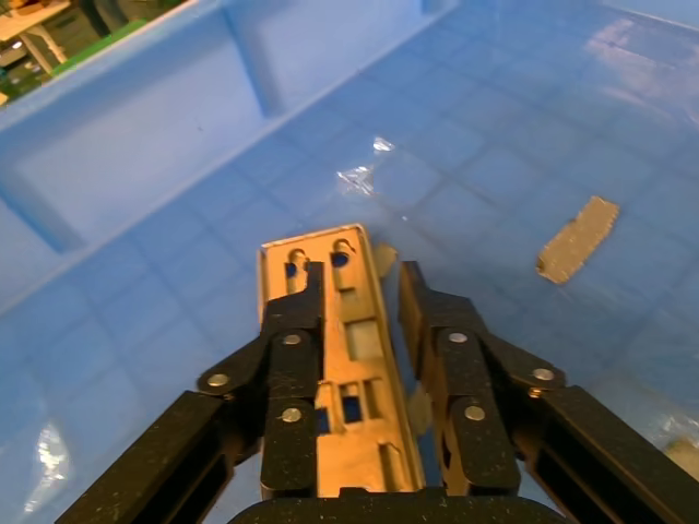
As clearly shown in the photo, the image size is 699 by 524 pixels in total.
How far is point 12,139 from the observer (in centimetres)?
17.1

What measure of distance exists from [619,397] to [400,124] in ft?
0.500

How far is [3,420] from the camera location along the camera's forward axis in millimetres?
172

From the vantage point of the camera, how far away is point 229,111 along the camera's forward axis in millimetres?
225

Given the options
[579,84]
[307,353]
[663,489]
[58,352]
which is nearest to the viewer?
[663,489]

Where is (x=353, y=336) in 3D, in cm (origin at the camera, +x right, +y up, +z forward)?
(0.1, -2.6, 16.6)

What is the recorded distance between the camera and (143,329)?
187 mm

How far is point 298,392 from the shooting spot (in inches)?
3.86

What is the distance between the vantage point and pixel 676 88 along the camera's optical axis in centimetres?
22.4

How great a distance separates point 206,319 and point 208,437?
0.099m

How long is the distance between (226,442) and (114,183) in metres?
0.150

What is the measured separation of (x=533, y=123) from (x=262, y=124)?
0.430 feet

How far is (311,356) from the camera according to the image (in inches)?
4.35

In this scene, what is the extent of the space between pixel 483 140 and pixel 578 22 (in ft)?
0.352

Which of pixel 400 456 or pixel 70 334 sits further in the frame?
pixel 70 334

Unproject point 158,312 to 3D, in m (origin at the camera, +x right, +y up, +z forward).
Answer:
(-0.078, -0.021, 0.191)

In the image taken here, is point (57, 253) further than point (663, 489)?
Yes

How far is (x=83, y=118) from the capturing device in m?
0.183

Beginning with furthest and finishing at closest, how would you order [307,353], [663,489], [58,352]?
[58,352] > [307,353] > [663,489]

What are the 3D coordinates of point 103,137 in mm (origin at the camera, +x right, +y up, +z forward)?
(-102, 52, 192)

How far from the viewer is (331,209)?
21.1 centimetres

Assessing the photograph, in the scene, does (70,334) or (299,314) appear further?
(70,334)

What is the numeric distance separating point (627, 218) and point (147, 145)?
20.0 cm
